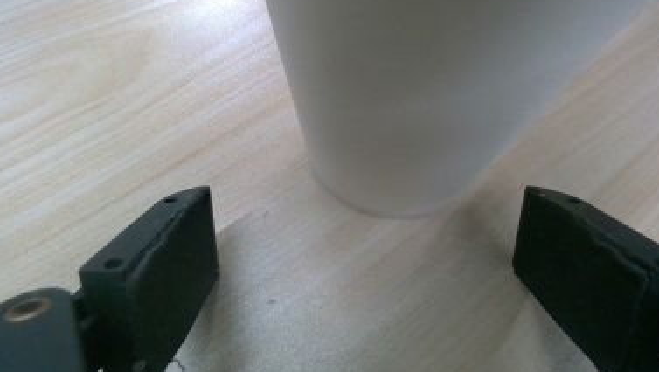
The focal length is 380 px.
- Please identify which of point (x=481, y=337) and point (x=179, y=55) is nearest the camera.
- Point (x=481, y=337).
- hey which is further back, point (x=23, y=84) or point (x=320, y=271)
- Point (x=23, y=84).
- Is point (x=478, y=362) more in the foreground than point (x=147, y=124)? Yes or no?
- Yes.
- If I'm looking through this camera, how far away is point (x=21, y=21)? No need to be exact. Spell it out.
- Seven inches.
